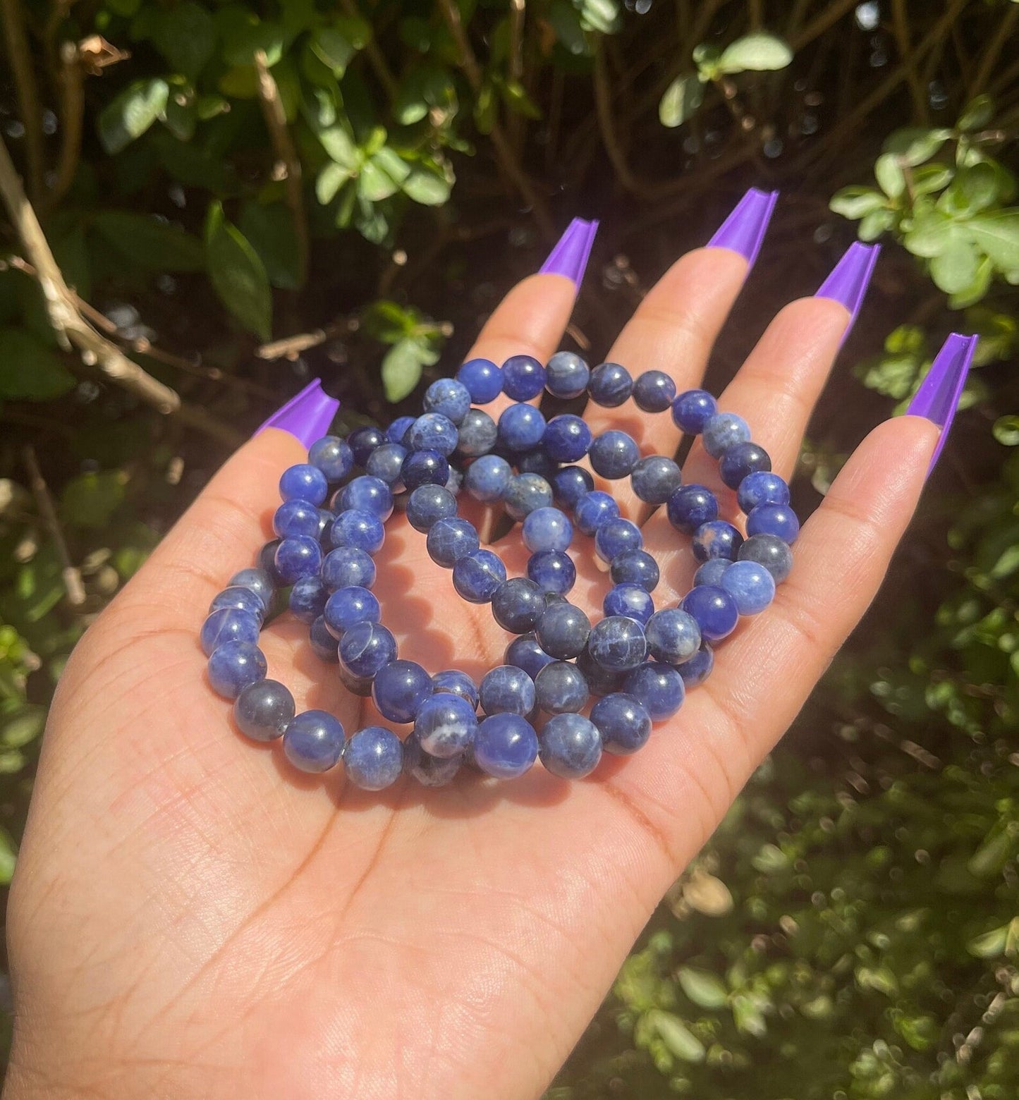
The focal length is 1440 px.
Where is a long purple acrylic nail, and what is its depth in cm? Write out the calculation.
Pixel: (944, 386)
Endpoints: (928, 475), (960, 333)
Size in the image = sqrt((960 - 928)^2 + (475 - 333)^2) = 146 px
Physical size: about 2.0 cm
Depth = focal length * physical size / size in the image = 1440 * 2.0 / 146 = 19.7 cm
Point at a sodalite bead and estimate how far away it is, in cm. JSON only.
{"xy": [505, 746], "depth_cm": 17.7}
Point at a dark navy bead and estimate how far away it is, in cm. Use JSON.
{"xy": [400, 689], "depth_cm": 18.4}
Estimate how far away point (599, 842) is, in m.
0.179
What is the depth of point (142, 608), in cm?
19.4
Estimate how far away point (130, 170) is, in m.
0.209
